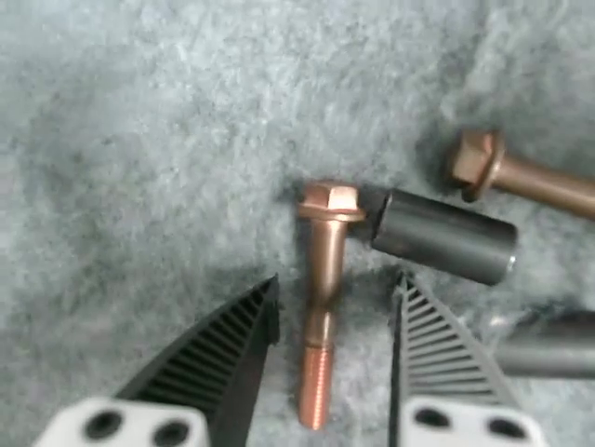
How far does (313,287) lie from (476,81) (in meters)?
0.075

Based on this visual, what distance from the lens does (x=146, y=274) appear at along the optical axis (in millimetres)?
142

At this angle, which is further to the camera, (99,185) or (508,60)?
(99,185)

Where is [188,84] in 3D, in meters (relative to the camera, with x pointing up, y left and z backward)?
(0.045, 0.035, -0.135)

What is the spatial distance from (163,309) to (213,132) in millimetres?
61

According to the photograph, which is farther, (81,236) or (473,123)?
(81,236)

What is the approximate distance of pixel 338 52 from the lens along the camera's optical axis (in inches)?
4.94

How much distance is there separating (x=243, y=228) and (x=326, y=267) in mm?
31

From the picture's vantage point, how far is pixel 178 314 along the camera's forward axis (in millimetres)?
141

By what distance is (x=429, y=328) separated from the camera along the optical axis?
0.098 metres

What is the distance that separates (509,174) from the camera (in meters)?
0.111

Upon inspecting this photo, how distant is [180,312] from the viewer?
0.460ft

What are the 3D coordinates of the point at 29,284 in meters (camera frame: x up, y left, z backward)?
(-0.021, 0.096, -0.150)

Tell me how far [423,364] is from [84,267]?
0.117m

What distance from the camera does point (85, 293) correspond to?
0.146 meters

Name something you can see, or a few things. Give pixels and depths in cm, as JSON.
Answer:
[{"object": "bolt", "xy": [325, 262], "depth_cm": 12.1}, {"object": "loose sleeve", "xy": [445, 237], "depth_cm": 11.1}]

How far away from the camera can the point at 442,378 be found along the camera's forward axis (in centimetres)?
8.4
